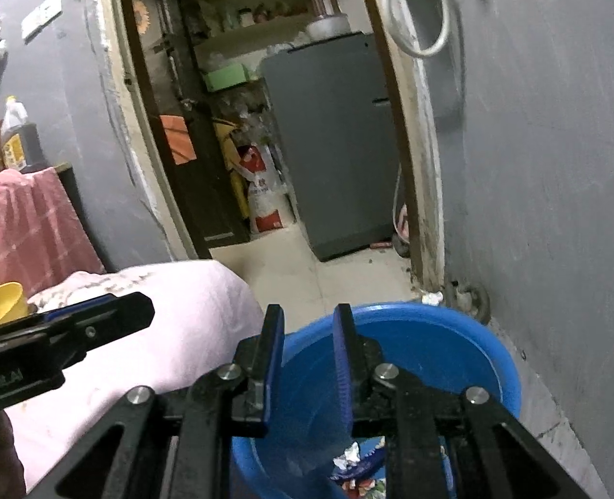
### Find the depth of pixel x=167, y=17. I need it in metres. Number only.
1.073

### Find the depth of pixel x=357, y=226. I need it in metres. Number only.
1.215

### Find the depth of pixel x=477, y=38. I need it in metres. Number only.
0.449

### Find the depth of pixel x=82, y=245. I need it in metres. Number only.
0.620

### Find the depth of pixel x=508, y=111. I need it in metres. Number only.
0.469

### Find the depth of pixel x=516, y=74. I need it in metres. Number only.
0.397

